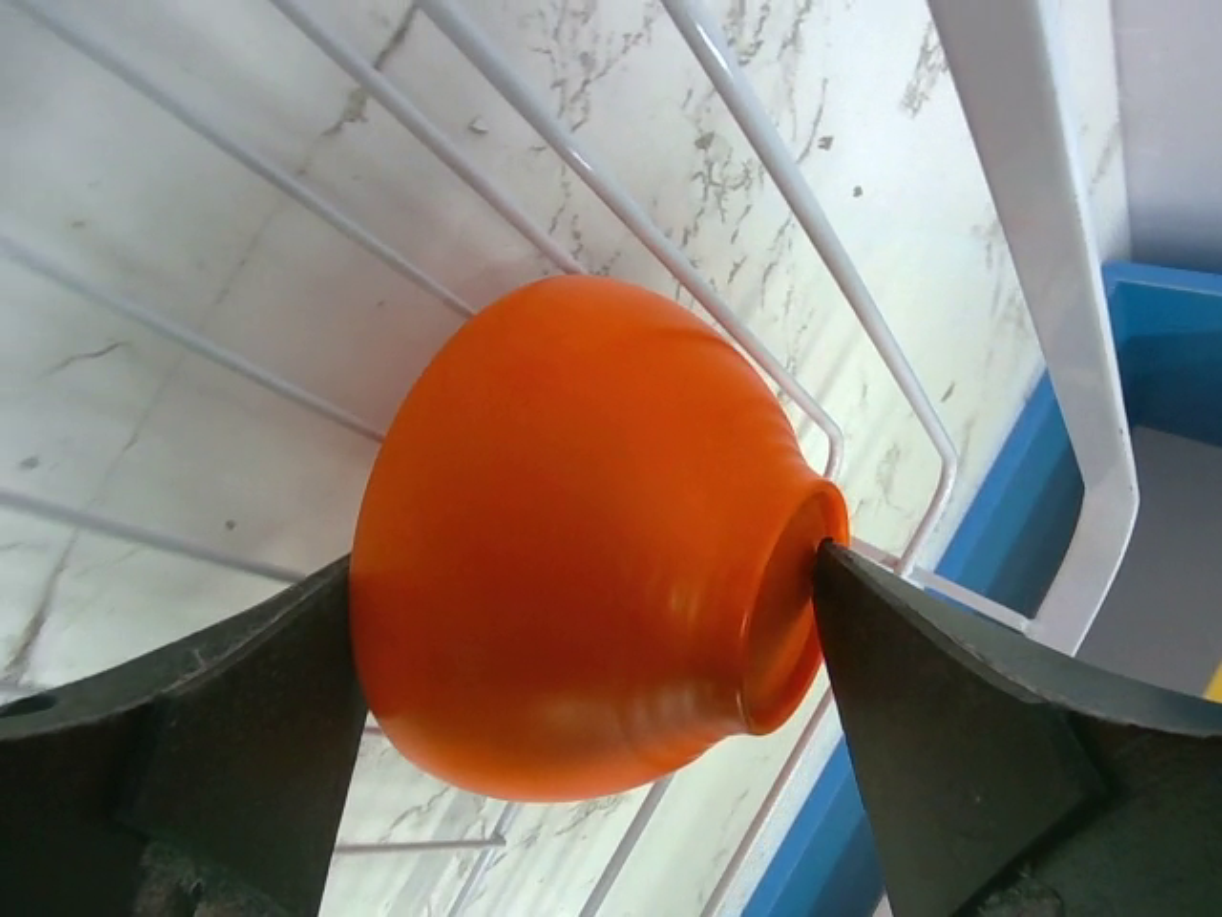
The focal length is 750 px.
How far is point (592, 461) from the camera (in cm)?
11.9
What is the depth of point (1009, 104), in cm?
7.4
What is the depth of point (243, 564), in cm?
15.5
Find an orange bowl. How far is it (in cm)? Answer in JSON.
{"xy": [573, 516], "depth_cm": 11.7}
